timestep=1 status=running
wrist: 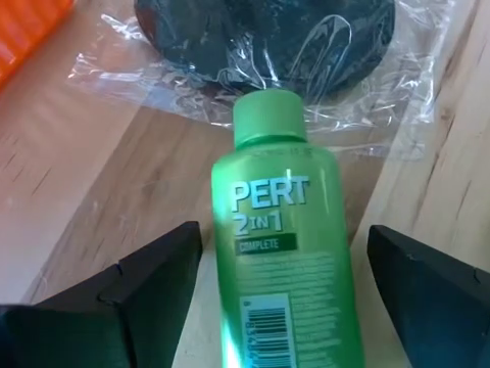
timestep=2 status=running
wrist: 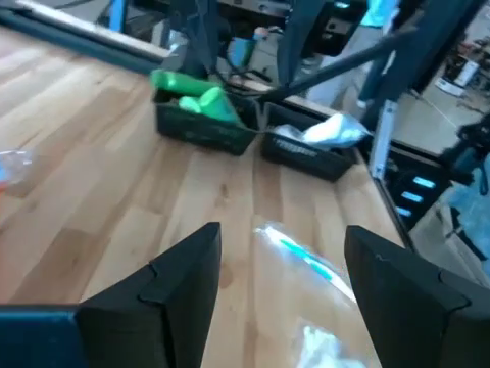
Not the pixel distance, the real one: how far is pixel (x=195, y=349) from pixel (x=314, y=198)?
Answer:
42 cm
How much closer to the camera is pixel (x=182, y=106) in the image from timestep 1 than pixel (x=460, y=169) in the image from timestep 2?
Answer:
60 cm
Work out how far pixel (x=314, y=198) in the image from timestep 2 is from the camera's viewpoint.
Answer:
48 cm
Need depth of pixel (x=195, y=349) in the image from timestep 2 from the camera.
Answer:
8 cm
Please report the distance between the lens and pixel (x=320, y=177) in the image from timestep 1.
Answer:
9 cm
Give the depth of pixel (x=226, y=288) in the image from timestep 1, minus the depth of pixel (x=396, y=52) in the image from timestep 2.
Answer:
-50 cm
